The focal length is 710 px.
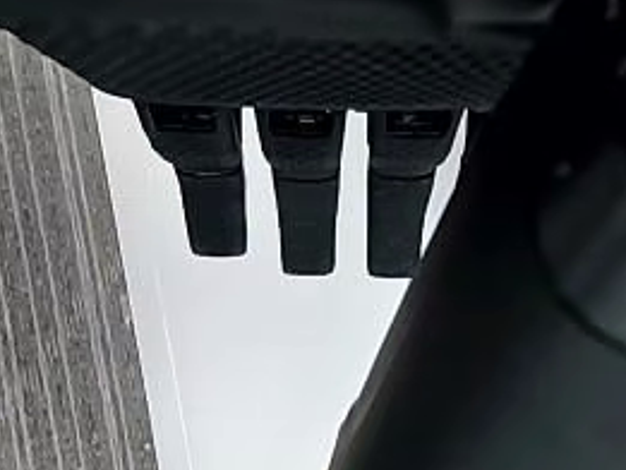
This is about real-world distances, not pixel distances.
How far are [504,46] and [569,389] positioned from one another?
3.1 cm

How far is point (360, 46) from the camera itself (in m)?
0.075

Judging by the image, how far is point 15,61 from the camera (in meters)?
0.615

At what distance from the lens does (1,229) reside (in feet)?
1.902

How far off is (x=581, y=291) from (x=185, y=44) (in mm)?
49

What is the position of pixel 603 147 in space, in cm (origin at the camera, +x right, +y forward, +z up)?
(1.8, 4.5, 0.5)

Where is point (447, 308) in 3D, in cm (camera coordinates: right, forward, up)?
(1.0, 5.4, -0.5)

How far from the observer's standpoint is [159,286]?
1.742 ft

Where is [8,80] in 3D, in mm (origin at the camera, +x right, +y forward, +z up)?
(-241, 609, 121)

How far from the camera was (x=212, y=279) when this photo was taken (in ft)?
1.449

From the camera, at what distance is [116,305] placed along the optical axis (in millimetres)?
603

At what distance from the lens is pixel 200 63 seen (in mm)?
81

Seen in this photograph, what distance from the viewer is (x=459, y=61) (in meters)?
0.076

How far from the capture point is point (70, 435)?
1.849 ft
